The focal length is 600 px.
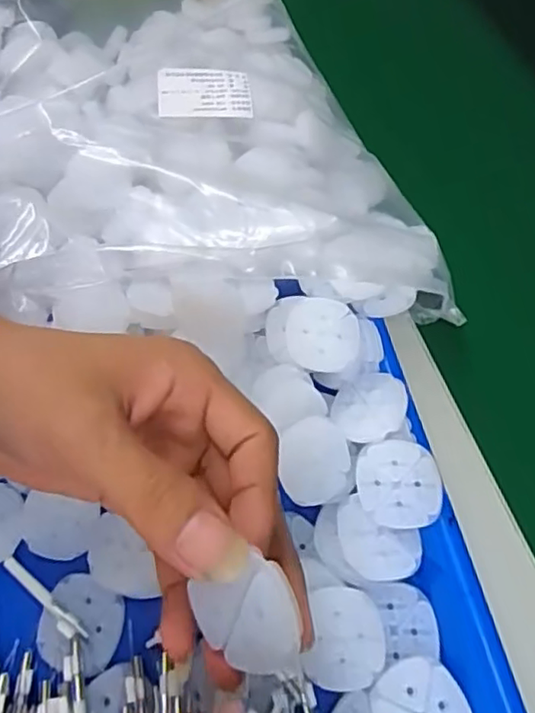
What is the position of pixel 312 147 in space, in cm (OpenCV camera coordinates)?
(2.8, -13.3, 36.0)

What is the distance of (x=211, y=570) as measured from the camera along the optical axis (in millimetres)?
197

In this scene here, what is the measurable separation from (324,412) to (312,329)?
0.129 feet

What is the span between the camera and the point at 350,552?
0.301m

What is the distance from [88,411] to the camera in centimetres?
20.3

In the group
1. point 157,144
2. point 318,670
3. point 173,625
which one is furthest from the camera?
point 157,144

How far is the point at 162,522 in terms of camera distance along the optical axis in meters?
0.198

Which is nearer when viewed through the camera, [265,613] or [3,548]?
[265,613]

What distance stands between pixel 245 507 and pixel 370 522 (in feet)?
0.331

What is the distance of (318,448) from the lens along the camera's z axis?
0.298 m

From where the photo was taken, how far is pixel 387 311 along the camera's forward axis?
32.8cm

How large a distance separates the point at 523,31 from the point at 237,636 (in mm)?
1770

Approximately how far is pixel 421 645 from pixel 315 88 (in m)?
0.328

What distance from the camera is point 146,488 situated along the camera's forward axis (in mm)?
199

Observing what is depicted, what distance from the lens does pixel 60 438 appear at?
0.660 ft

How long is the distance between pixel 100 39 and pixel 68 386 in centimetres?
33.4

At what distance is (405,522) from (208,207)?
6.68 inches

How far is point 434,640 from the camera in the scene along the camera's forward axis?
0.298 metres

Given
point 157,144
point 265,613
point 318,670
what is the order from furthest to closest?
point 157,144 → point 318,670 → point 265,613

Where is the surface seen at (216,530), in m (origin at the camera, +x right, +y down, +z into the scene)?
(-0.017, 0.049, 0.199)

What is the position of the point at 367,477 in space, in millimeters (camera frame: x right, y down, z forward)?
(43, 50, 299)

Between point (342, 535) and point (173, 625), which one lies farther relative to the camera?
point (342, 535)

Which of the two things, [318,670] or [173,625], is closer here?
[173,625]
